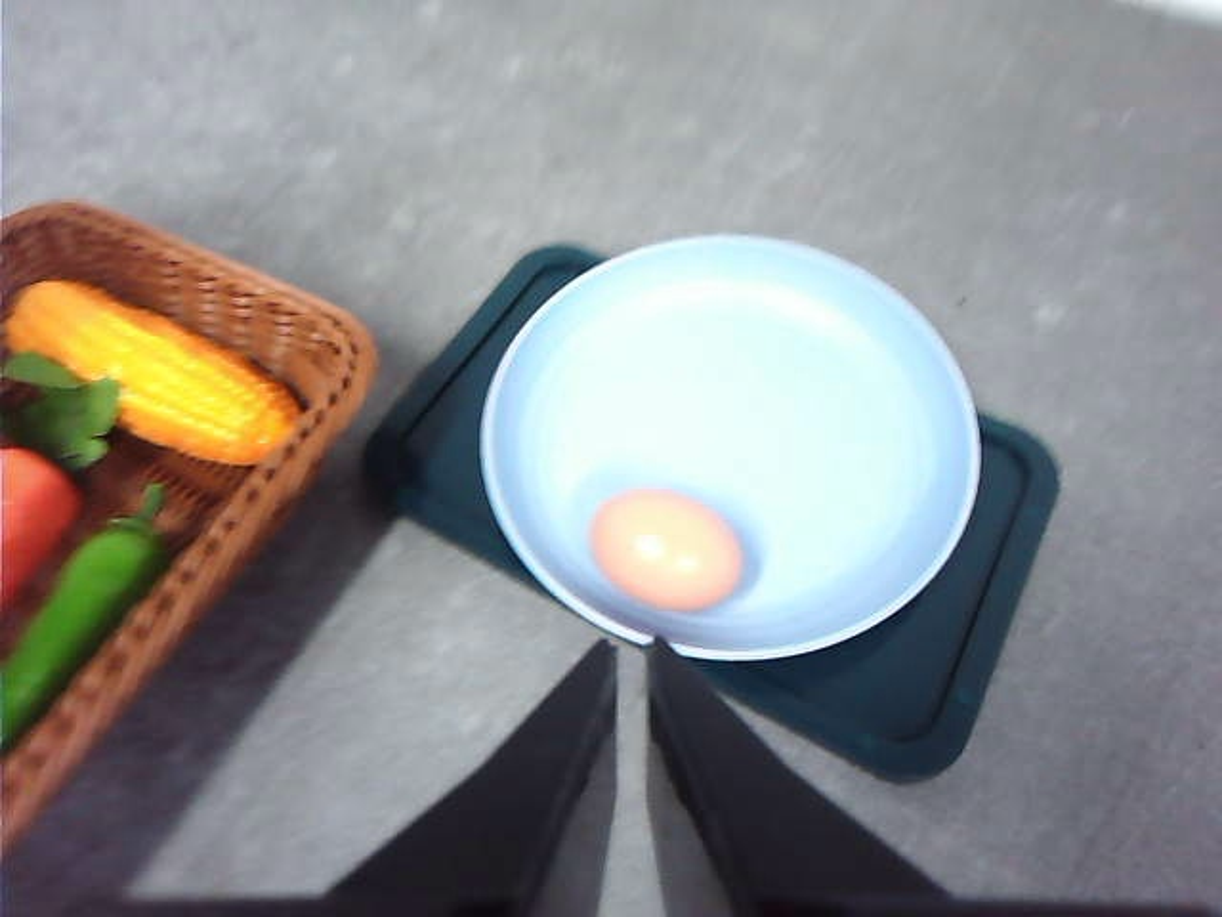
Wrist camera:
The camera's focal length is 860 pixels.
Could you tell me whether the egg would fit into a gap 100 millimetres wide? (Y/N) Y
